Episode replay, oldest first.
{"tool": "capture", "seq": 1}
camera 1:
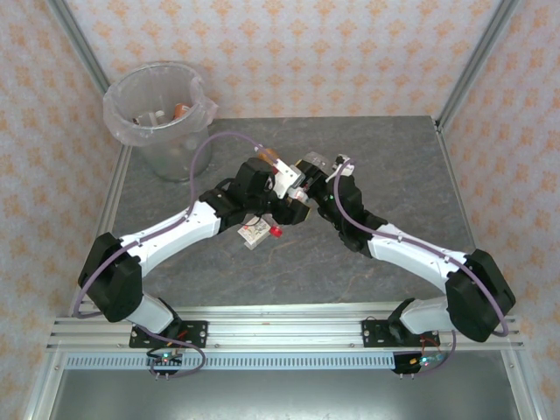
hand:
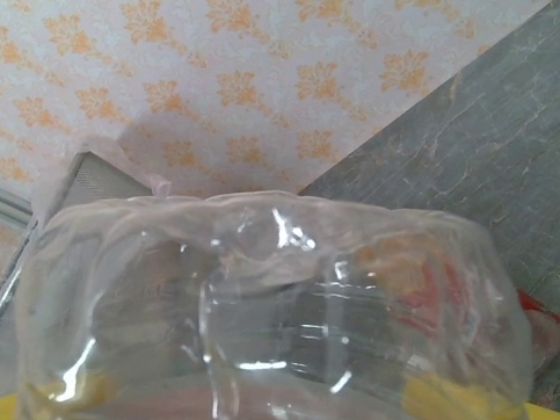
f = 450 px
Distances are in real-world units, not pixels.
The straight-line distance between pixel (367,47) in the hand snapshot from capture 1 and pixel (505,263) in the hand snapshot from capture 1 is 26.9cm.
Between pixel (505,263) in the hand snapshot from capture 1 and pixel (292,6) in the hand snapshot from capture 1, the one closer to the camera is pixel (505,263) in the hand snapshot from capture 1.
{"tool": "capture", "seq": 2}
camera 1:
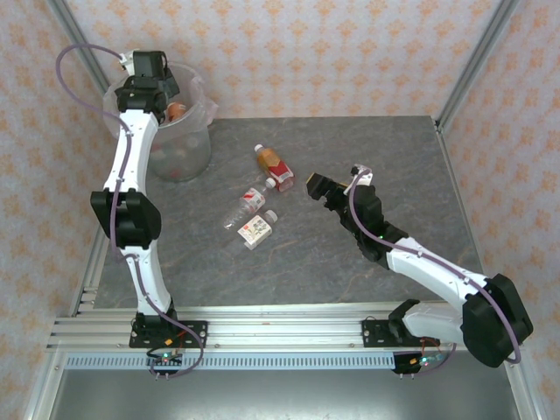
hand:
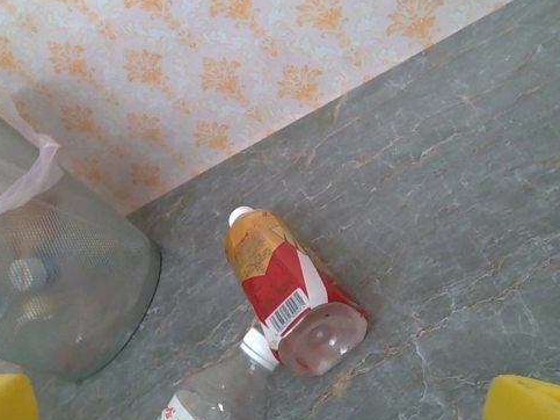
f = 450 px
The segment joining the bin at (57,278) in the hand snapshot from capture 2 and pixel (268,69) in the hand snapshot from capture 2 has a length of 32.8cm.
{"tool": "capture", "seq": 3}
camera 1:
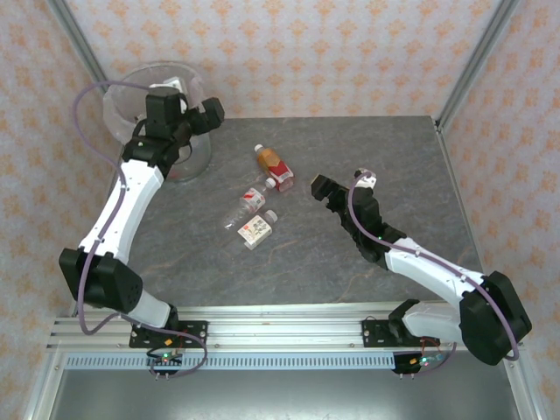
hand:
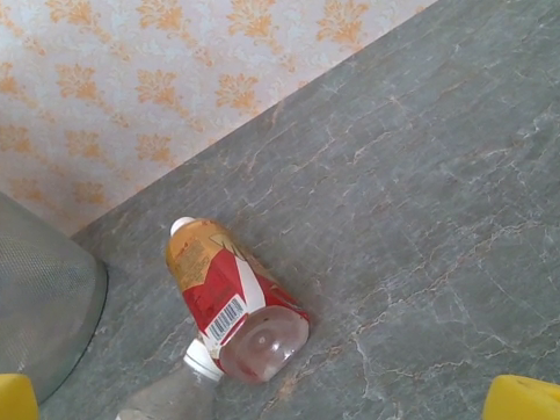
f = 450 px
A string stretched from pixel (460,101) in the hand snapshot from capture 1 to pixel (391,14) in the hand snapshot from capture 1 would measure 11.0cm.
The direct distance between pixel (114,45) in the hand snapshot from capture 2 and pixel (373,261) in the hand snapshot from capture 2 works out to 39.2cm.
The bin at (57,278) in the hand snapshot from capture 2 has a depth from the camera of 45.3cm.
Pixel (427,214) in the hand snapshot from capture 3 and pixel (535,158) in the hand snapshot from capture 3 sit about 7.6cm from each other.
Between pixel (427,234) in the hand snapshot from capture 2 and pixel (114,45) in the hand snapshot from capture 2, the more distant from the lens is pixel (114,45) in the hand snapshot from capture 2.
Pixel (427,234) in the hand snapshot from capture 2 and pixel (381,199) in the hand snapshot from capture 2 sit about 6.2cm from each other.
